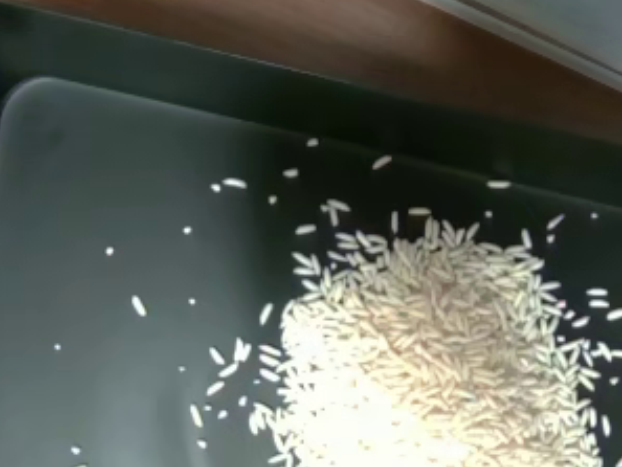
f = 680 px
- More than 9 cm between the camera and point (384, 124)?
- yes
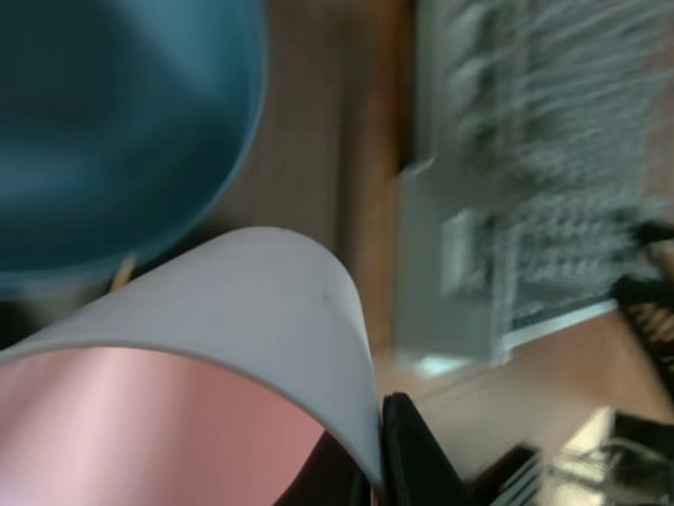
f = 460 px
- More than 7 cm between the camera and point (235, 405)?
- yes
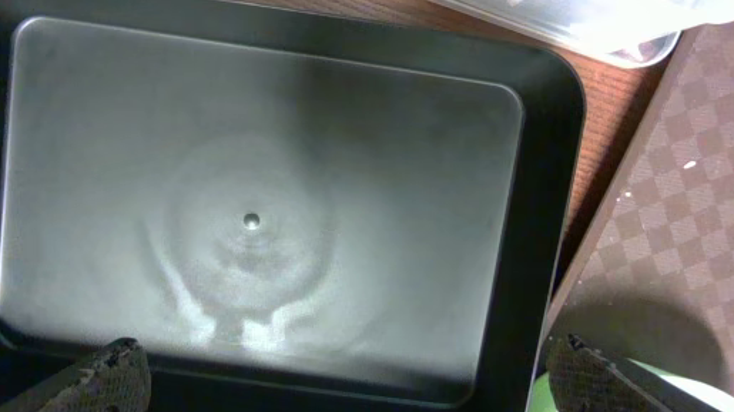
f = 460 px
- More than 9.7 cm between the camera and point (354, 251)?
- yes
